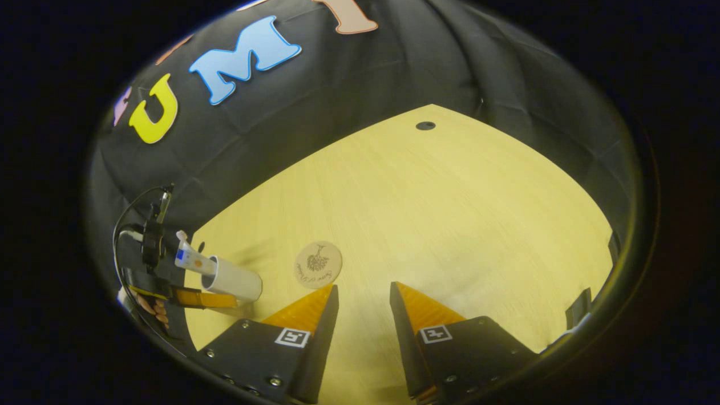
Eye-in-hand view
Compute the depth of the point at 432,146 in camera coordinates.
1) 36.5 cm
2) 17.7 cm
Answer: 1
Of the two, the point at 433,283 and the point at 274,87, which one is farther back?
1) the point at 433,283
2) the point at 274,87
Answer: 2
Tell me which of the point at 311,257 and the point at 384,162 is more distant from the lens.
1) the point at 384,162
2) the point at 311,257
Answer: 1
Depth estimate for the point at 206,237, please.
1) 44.9 cm
2) 30.1 cm
Answer: 1
Estimate the true distance between the point at 433,283 and the point at 206,237.
1) 135.6 cm
2) 64.0 cm
Answer: 2
Find the distance between the point at 480,142 and the point at 311,257.
1) 27.5 cm
2) 61.8 cm
3) 41.2 cm
Answer: 3
